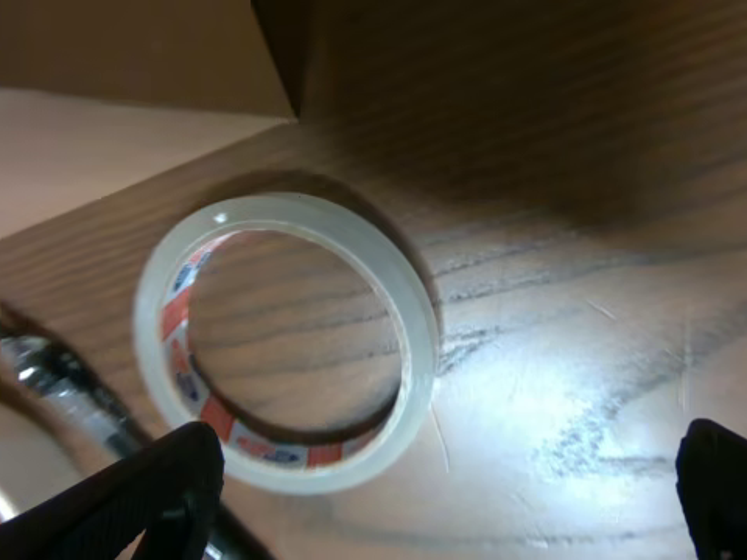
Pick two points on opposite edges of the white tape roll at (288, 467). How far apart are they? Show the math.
Actual size ≈ 9.7 cm
Opposite edges: (167, 236), (410, 441)
Size in pixels = √((410 - 167)² + (441 - 236)²) = 318 px
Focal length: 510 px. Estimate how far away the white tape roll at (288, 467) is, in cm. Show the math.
Distance from the camera = focal length × actual size / size in pixels = 510 × 9.7 / 318 = 15.6 cm
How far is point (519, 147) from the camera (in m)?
0.136
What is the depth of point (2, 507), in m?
0.163
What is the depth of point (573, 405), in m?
0.153
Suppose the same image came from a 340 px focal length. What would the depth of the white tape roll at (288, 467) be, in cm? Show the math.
Distance from the camera = focal length × actual size / size in pixels = 340 × 9.7 / 318 = 10.4 cm
